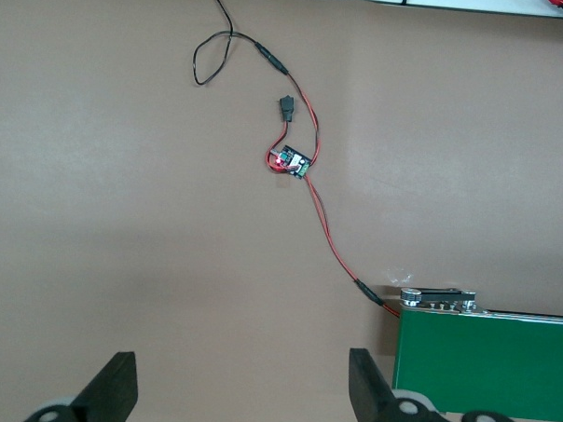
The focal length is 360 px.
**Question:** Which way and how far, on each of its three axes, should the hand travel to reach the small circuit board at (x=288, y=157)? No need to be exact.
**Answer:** 0.04 m to the right, then 0.13 m up, then 0.41 m forward

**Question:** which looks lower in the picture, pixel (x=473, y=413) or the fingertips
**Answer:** pixel (x=473, y=413)

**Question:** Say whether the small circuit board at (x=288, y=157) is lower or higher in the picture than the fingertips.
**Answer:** higher

